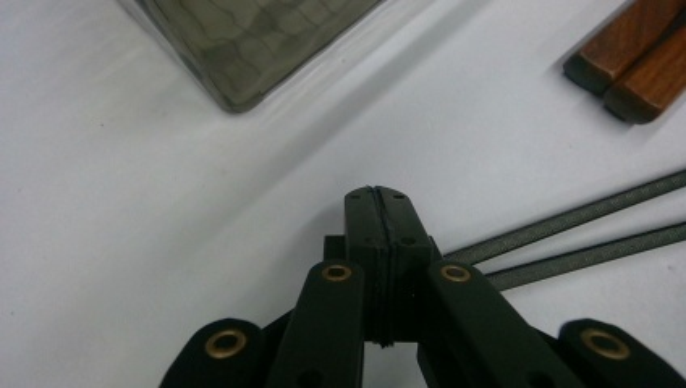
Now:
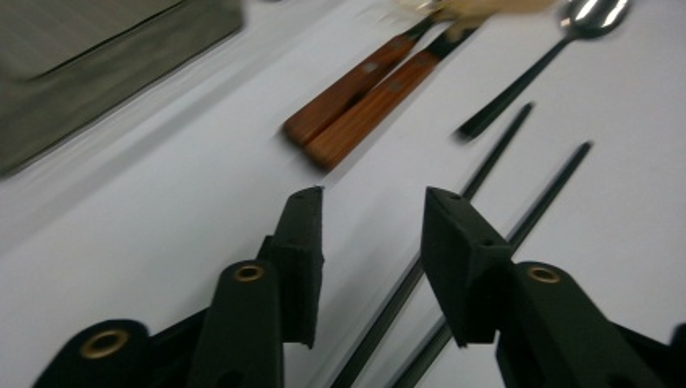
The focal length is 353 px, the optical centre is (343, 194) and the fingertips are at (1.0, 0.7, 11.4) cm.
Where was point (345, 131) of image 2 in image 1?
[678, 65]
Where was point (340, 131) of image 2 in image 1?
[670, 65]
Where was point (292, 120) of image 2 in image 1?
[594, 46]
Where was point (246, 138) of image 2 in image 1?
[513, 70]
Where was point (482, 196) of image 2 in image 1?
out of view
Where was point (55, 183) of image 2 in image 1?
[292, 121]
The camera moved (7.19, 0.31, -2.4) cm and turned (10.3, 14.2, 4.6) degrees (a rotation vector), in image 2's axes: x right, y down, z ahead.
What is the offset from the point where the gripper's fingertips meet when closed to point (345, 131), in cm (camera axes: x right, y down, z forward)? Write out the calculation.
Match in image 1: (678, 65)
Lens distortion: small
Without the rotation = (678, 65) rotated by (-10.3, -14.2, -4.6) degrees = (524, 130)
Shift in x = 524 - 345 = 179 px
Pixels from centre = 524 - 343 = 181 px
Depth = (focal length × move right - pixels from centre × move ahead) / shift = (353 × 7.19 - 181 × (-2.4)) / 179 = (2538.07 - (-434.4)) / 179 = 2972.47 / 179 = 16.6 cm
Right of the camera = (x - centre x) × depth / focal length = (345 - 343) × 16.6 / 353 = 0.1 cm
Down from the camera = (y - centre y) × depth / focal length = (131 - 194) × 16.6 / 353 = -3.0 cm
Offset = (right, down, depth) - fingertips = (0.1, -3.0, 16.6) - (1.0, 0.7, 11.4) = (-0.9, -3.7, 5.2) cm
Between the fingers? no
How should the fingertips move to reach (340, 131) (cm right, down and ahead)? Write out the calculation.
Match in image 1: (670, 65)
Lens distortion: small
Without the rotation = (670, 65) rotated by (-10.3, -14.2, -4.6) degrees = (519, 130)
Shift in x = 519 - 340 = 179 px
Pixels from centre = 519 - 343 = 176 px
Depth = (focal length × move right - pixels from centre × move ahead) / shift = (353 × 7.19 - 176 × (-2.4)) / 179 = (2538.07 - (-422.4)) / 179 = 2960.47 / 179 = 16.5 cm
Right of the camera = (x - centre x) × depth / focal length = (340 - 343) × 16.5 / 353 = -0.1 cm
Down from the camera = (y - centre y) × depth / focal length = (131 - 194) × 16.5 / 353 = -2.9 cm
Offset = (right, down, depth) - fingertips = (-0.1, -2.9, 16.5) - (1.0, 0.7, 11.4) = (-1.1, -3.6, 5.1) cm
Between the fingers? no
